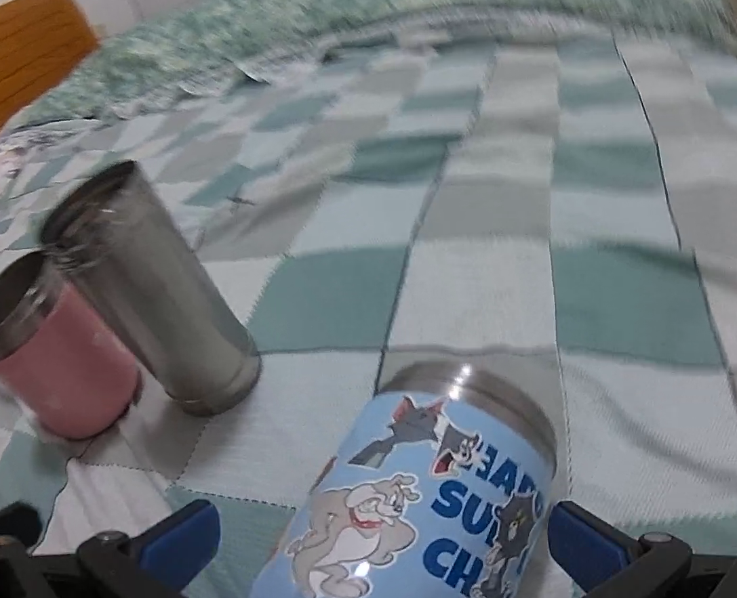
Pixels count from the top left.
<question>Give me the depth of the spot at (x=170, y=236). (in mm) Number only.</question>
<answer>236</answer>
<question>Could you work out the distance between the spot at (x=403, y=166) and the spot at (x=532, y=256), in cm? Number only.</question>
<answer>18.6</answer>
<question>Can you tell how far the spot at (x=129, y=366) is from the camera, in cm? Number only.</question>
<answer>31.8</answer>
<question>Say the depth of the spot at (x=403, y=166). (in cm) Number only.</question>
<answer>47.2</answer>
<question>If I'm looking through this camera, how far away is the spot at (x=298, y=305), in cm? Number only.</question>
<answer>35.0</answer>
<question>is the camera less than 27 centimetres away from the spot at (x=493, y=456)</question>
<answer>yes</answer>
